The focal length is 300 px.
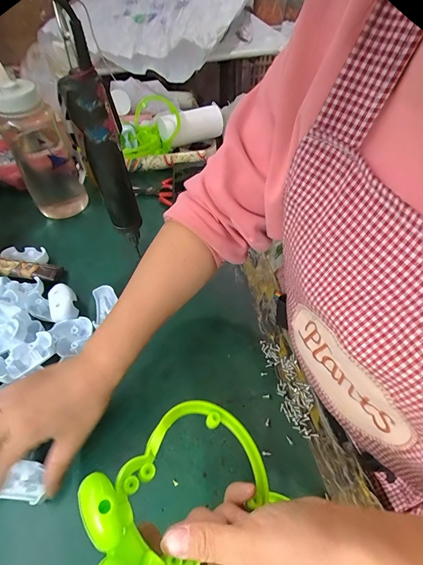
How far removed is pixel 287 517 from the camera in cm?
17.1

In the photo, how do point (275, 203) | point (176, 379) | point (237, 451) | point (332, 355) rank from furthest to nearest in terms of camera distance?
point (176, 379), point (237, 451), point (275, 203), point (332, 355)

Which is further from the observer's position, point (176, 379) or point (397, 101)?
point (176, 379)

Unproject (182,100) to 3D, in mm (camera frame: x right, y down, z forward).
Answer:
(-80, -502, 853)

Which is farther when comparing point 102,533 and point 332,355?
point 332,355

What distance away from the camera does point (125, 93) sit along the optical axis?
80.7 cm

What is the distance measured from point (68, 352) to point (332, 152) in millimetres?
350

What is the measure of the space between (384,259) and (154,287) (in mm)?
201

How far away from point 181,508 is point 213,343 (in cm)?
17.8

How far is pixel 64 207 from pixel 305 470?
55.1 centimetres

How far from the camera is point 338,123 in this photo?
7.91 inches

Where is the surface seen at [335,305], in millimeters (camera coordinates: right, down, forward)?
(88, 17, 215)

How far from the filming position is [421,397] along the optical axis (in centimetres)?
17.8

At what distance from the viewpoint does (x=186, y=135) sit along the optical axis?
68.8 centimetres

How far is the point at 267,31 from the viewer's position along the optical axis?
1033 millimetres

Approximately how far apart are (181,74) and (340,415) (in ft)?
3.048

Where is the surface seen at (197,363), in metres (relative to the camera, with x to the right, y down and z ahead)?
(-0.018, 0.101, 0.374)

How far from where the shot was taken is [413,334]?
0.176m

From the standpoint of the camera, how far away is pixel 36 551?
0.861ft

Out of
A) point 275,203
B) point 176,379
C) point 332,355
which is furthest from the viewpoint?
point 176,379

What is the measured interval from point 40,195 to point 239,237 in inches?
16.80

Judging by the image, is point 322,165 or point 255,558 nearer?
point 255,558

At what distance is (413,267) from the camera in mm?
182
